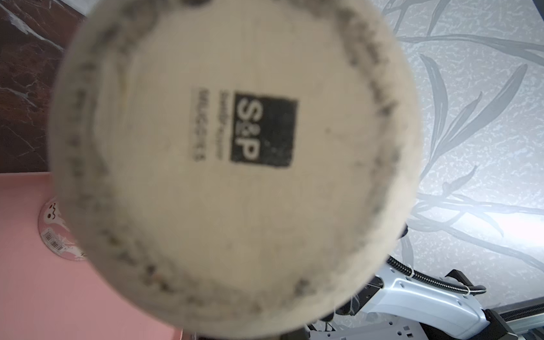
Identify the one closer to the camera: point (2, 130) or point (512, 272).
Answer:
point (2, 130)
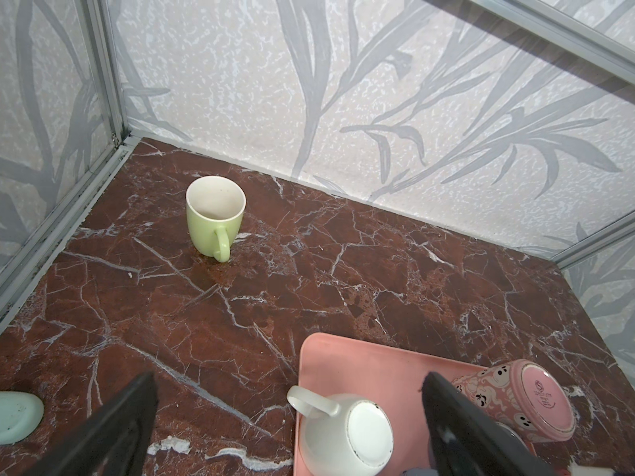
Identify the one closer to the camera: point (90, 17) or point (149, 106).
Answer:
point (90, 17)
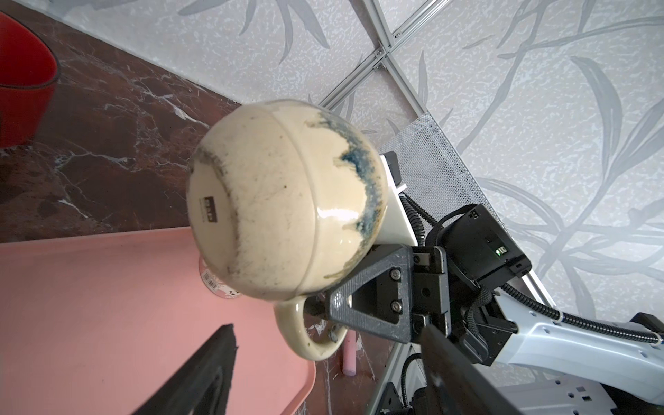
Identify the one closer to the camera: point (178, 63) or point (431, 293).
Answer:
point (431, 293)
